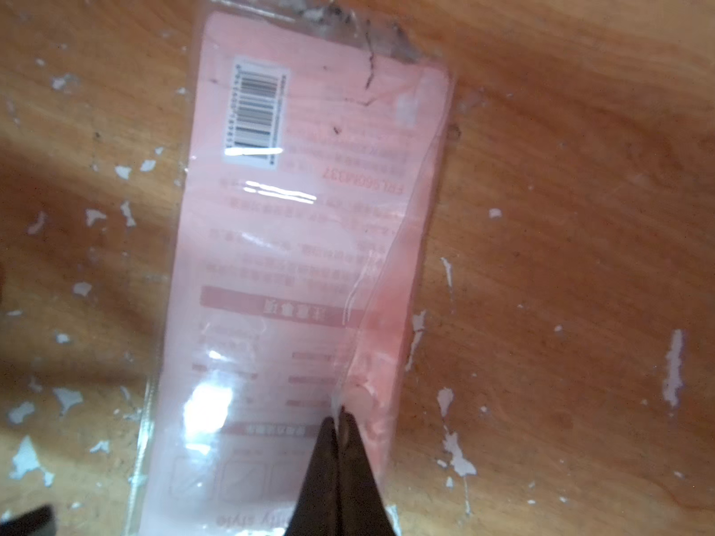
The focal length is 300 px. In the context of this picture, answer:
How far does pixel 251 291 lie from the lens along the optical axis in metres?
0.100

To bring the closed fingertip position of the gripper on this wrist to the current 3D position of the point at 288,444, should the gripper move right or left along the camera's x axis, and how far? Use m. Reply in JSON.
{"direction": "left", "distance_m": 0.019}

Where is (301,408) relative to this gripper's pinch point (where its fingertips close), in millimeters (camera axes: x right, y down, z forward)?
(-15, -3, 9)

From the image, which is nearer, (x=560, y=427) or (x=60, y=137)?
(x=60, y=137)

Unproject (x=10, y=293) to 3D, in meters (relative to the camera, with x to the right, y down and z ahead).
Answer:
(-0.113, 0.008, 0.091)

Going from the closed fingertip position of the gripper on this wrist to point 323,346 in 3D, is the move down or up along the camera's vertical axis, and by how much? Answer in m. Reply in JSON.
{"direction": "up", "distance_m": 0.023}

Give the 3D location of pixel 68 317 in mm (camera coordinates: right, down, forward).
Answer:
(-96, 15, 94)

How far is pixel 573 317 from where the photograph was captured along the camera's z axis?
119 millimetres

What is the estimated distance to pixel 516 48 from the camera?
11.0 cm

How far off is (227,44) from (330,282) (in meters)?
0.081

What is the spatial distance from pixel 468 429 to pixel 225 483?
8.9cm

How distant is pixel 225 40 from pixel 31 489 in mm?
154

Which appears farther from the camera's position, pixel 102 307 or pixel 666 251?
pixel 666 251

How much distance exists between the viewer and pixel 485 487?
11.7 centimetres

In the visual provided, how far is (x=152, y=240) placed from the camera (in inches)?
3.79

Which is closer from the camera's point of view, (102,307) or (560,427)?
(102,307)

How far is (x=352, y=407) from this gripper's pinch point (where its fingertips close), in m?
0.013

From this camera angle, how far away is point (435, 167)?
0.108m

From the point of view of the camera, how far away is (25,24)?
0.287ft

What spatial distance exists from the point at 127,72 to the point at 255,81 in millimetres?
41

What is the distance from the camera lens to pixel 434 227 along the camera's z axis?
0.109 metres

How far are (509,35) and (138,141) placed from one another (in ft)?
0.437

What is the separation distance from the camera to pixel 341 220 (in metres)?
0.103

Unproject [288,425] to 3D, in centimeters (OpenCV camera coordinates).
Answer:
(-2.4, 5.1, 10.5)

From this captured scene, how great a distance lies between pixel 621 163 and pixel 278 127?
0.127 meters
